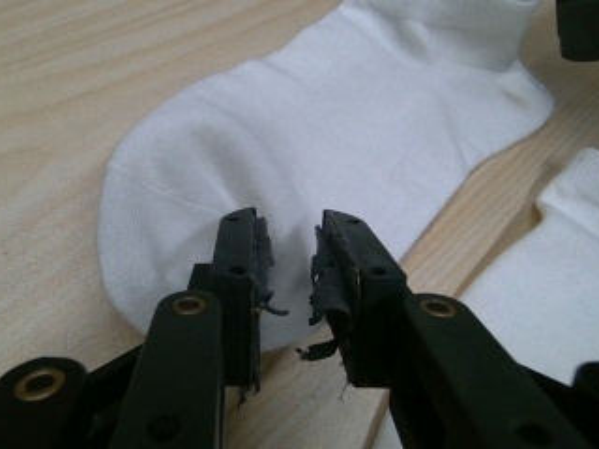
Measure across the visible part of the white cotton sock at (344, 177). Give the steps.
Real size ≈ 8.5 cm
Edges: (247, 62), (405, 249)
Size in pixels = √((405 − 247)² + (249 − 62)²) = 245 px
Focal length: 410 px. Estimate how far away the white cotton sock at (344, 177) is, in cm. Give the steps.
Depth = focal length × real size ÷ size in pixels = 410 × 8.5 ÷ 245 = 14.2 cm
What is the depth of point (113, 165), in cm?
10.8
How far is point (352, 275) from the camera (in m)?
0.077
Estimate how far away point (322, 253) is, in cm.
9.4
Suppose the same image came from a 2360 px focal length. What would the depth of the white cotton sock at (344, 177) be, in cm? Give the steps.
Depth = focal length × real size ÷ size in pixels = 2360 × 8.5 ÷ 245 = 81.9 cm
